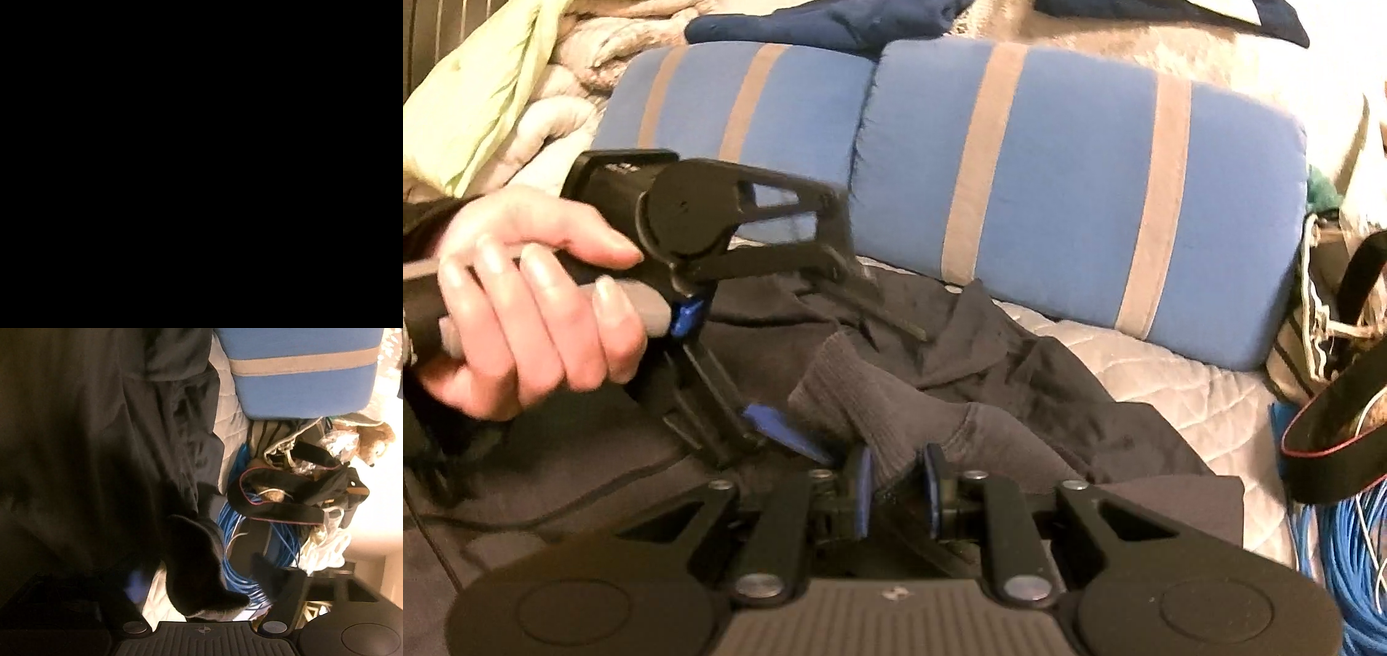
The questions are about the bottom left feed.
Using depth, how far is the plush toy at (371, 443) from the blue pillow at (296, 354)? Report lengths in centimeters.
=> 57.1
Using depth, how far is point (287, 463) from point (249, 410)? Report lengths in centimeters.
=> 15.5
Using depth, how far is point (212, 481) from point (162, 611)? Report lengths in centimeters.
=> 20.1
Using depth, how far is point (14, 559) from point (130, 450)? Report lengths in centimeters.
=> 11.5
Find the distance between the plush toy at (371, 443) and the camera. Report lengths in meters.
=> 0.661
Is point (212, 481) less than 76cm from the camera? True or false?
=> true
